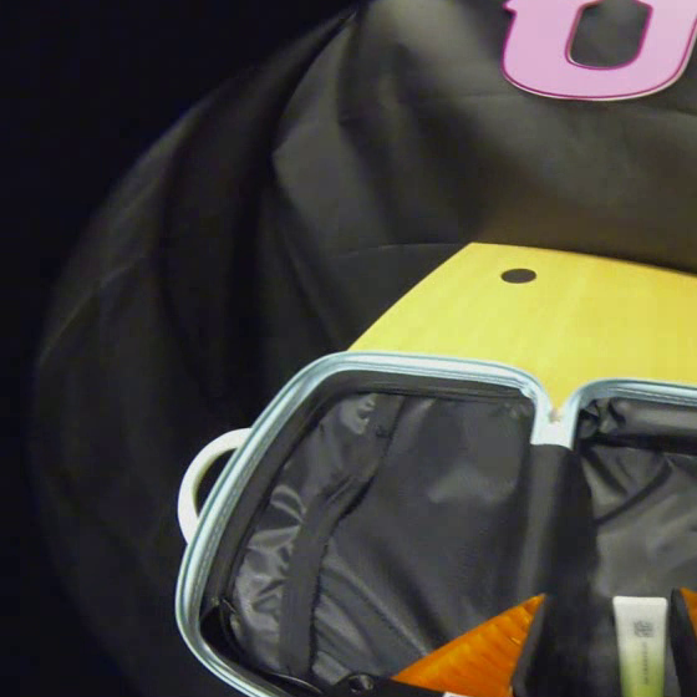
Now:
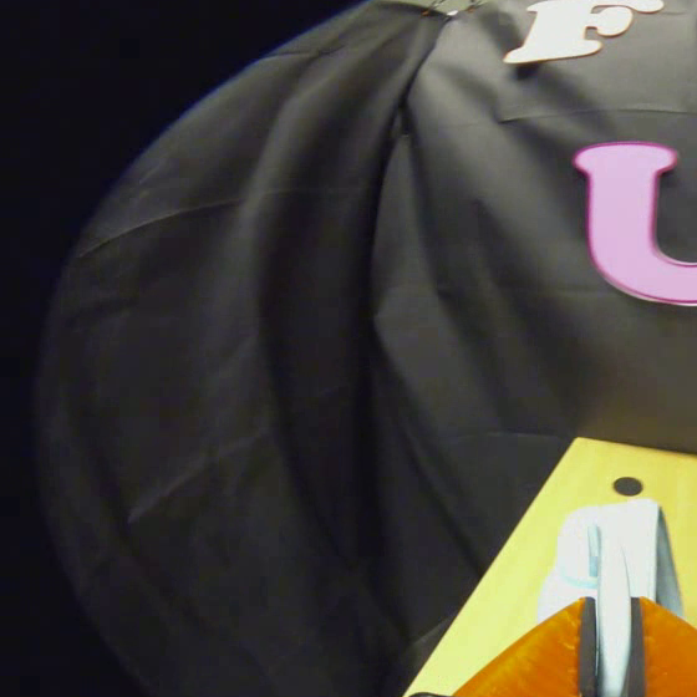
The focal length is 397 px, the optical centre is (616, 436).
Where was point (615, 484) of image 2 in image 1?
[504, 274]
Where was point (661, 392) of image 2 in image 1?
[564, 190]
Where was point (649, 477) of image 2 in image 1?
[544, 269]
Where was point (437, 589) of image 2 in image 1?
hidden
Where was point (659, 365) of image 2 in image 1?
[562, 161]
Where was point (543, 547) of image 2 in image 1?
[415, 337]
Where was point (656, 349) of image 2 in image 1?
[560, 144]
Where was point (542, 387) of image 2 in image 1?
[437, 195]
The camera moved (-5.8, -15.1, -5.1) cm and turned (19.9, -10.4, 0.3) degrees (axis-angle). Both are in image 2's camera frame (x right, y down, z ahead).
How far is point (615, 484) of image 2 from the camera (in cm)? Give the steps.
In image 1: (504, 274)
Lens distortion: too large to triangulate
Estimated depth ~ 67.5 cm
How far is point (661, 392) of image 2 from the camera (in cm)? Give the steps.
In image 1: (564, 190)
Lens distortion: too large to triangulate
Estimated depth ~ 68.9 cm
